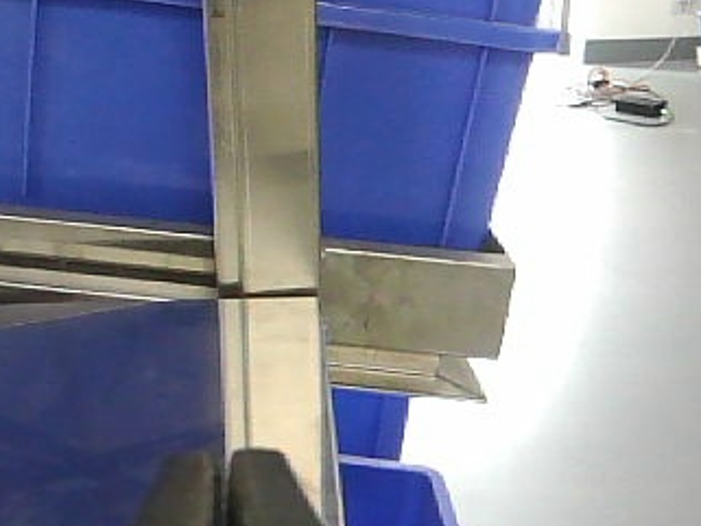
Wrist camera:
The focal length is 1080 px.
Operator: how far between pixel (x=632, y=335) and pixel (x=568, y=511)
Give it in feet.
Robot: 2.6 feet.
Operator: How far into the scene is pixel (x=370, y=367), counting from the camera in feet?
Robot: 2.5 feet.
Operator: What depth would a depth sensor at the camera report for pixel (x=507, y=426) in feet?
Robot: 7.6 feet.
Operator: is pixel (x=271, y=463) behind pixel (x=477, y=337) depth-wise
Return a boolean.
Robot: False
